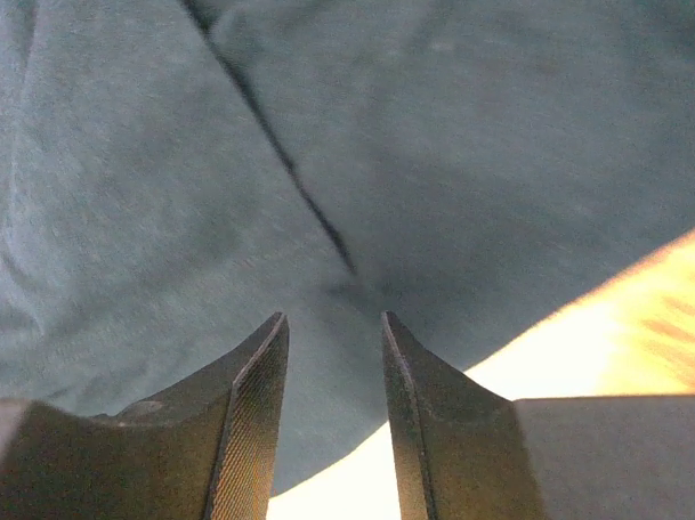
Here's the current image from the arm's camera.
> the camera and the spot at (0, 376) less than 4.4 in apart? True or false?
false
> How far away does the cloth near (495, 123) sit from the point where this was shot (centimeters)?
13.6 cm
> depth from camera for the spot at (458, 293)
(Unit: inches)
6.6 in
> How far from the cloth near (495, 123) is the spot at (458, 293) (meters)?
0.062 m
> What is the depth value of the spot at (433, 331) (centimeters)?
17.7 cm
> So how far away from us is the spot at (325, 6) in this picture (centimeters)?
12.6 cm
